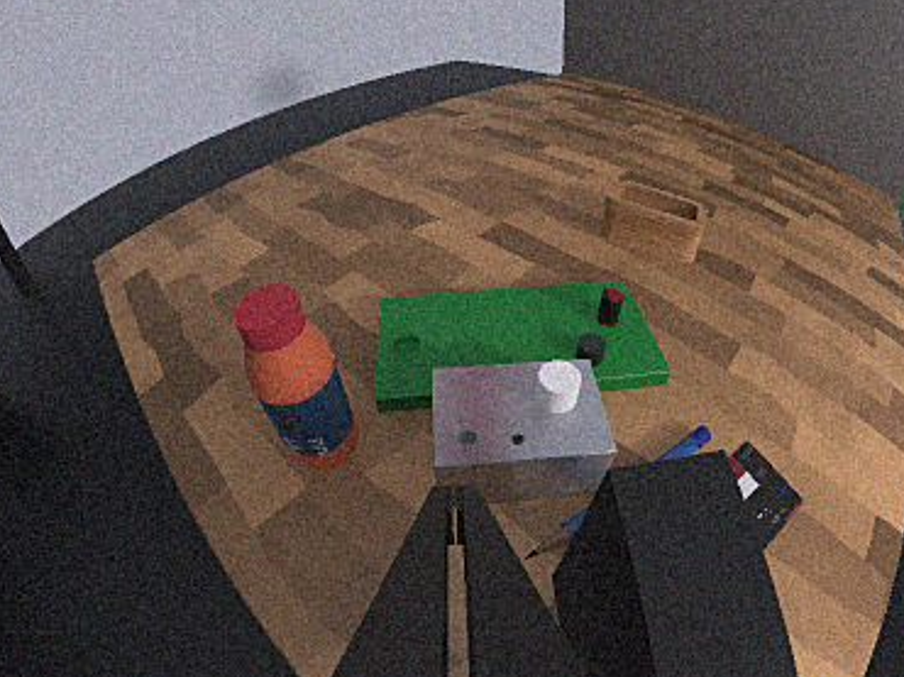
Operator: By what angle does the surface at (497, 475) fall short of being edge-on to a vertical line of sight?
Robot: approx. 1°
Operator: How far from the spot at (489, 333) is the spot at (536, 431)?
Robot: approx. 10.0 cm
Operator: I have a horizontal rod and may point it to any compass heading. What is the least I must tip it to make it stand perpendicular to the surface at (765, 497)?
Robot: approx. 90°
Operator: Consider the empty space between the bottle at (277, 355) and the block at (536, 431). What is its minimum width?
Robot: approx. 4.5 cm
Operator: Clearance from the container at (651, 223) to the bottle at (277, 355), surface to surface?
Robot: approx. 27.3 cm
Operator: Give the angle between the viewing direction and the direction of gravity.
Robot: approx. 46°
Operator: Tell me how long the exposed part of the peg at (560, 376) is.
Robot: approx. 1.5 cm
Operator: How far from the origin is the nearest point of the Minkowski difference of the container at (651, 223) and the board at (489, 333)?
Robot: approx. 7.3 cm
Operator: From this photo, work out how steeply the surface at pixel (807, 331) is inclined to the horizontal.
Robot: approx. 0°
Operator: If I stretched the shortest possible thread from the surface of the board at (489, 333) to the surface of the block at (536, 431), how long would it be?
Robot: approx. 0.6 cm
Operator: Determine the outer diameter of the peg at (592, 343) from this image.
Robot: approx. 1.7 cm
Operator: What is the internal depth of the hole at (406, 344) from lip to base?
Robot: approx. 0.5 cm
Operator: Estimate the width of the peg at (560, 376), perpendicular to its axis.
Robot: approx. 2.0 cm
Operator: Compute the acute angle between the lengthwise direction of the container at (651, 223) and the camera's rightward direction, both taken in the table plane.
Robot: approx. 30°
